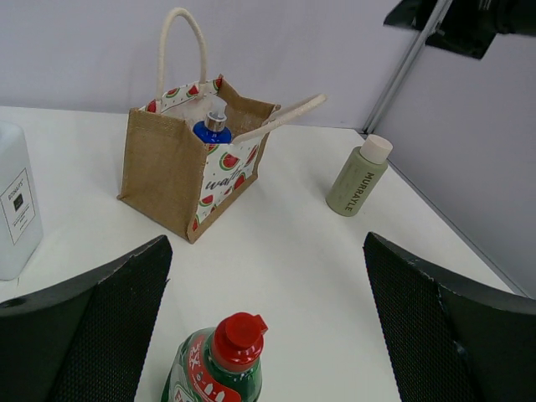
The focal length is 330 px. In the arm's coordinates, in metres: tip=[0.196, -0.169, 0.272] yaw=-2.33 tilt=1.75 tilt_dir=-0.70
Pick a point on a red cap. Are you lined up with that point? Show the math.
Red cap: pixel (223, 360)
Going straight down, the gripper lands at: (233, 318)
Gap right in the picture: about 0.000 m
Gap up in the picture: about -0.018 m
Picture right, in the arm's axes = (cos(yaw), sin(yaw)) = (cos(-2.33), sin(-2.33)) = (-0.688, -0.725)
Picture up, in the arm's axes = (-sin(yaw), cos(yaw)) = (0.725, -0.688)
Move = gap right * picture right + gap up * picture up = 0.000 * (-0.688, -0.725) + (-0.018) * (0.725, -0.688) = (-0.013, 0.012) m
New position = tip + move = (0.196, -0.169) + (-0.013, 0.012) = (0.183, -0.157) m
Distance to move = sqrt((-0.013)^2 + 0.012^2) = 0.018 m
Lined up (within 0.02 m)? 0.018 < 0.02, so yes
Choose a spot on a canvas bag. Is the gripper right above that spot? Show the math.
Canvas bag: pixel (164, 172)
Going straight down, the gripper lands at: (233, 318)
Gap right in the picture: about -0.093 m
Gap up in the picture: about 0.265 m
Picture right, in the arm's axes = (cos(yaw), sin(yaw)) = (cos(-2.33), sin(-2.33)) = (-0.688, -0.725)
Picture up, in the arm's axes = (-sin(yaw), cos(yaw)) = (0.725, -0.688)
Move = gap right * picture right + gap up * picture up = -0.093 * (-0.688, -0.725) + 0.265 * (0.725, -0.688) = (0.256, -0.115) m
New position = tip + move = (0.196, -0.169) + (0.256, -0.115) = (0.452, -0.284) m
Distance to move = sqrt(0.256^2 + (-0.115)^2) = 0.281 m
Lined up (within 0.02 m)? 0.281 >= 0.02, so no
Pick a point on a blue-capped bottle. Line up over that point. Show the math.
Blue-capped bottle: pixel (212, 131)
Going straight down, the gripper lands at: (233, 318)
Gap right in the picture: about -0.044 m
Gap up in the picture: about 0.306 m
Picture right, in the arm's axes = (cos(yaw), sin(yaw)) = (cos(-2.33), sin(-2.33)) = (-0.688, -0.725)
Picture up, in the arm's axes = (-sin(yaw), cos(yaw)) = (0.725, -0.688)
Move = gap right * picture right + gap up * picture up = -0.044 * (-0.688, -0.725) + 0.306 * (0.725, -0.688) = (0.252, -0.179) m
New position = tip + move = (0.196, -0.169) + (0.252, -0.179) = (0.448, -0.348) m
Distance to move = sqrt(0.252^2 + (-0.179)^2) = 0.309 m
Lined up already (within 0.02 m)? 0.309 >= 0.02, so no
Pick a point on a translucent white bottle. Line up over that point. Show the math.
Translucent white bottle: pixel (12, 201)
Going straight down, the gripper lands at: (233, 318)
Gap right in the picture: about -0.209 m
Gap up in the picture: about 0.141 m
Picture right, in the arm's axes = (cos(yaw), sin(yaw)) = (cos(-2.33), sin(-2.33)) = (-0.688, -0.725)
Picture up, in the arm's axes = (-sin(yaw), cos(yaw)) = (0.725, -0.688)
Move = gap right * picture right + gap up * picture up = -0.209 * (-0.688, -0.725) + 0.141 * (0.725, -0.688) = (0.246, 0.055) m
New position = tip + move = (0.196, -0.169) + (0.246, 0.055) = (0.442, -0.114) m
Distance to move = sqrt(0.246^2 + 0.055^2) = 0.252 m
Lined up already (within 0.02 m)? 0.252 >= 0.02, so no
